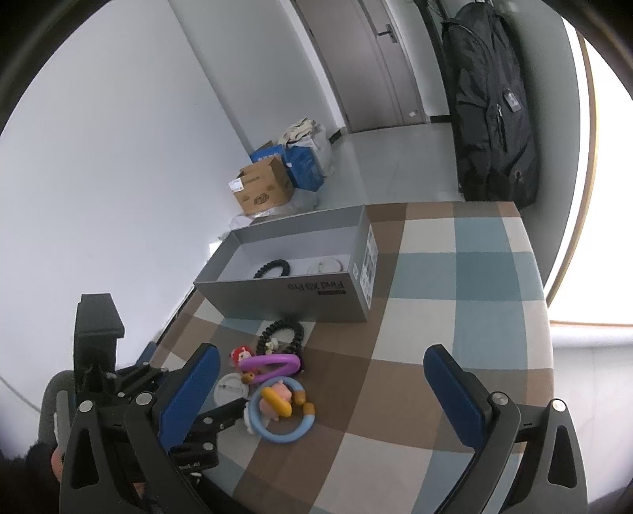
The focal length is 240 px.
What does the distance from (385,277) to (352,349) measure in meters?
0.08

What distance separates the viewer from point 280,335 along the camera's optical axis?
0.24 meters

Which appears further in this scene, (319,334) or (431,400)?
(319,334)

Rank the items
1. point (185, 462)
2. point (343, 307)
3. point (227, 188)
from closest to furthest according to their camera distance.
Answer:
point (185, 462) → point (343, 307) → point (227, 188)

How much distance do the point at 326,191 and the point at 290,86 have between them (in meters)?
1.09

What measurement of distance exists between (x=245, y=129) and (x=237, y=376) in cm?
152.1

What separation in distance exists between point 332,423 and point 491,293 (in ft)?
0.57

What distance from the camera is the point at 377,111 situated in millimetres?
2020

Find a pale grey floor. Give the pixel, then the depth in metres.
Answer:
[388, 158], 1.525 metres

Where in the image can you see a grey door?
(380, 59)

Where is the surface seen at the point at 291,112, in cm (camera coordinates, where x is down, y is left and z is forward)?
(-129.3, 25.5, 161.7)

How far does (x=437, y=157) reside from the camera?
1321 mm

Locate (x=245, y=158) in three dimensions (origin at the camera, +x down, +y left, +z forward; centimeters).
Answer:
(-69.3, 46.1, 128.3)

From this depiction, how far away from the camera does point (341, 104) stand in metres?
2.09

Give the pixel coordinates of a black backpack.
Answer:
[495,107]

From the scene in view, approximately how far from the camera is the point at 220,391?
8.19 inches

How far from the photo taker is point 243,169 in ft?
4.07

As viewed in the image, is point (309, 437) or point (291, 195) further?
point (291, 195)

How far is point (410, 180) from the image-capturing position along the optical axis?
1.22 meters

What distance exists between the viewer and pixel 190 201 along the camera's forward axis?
1.03m
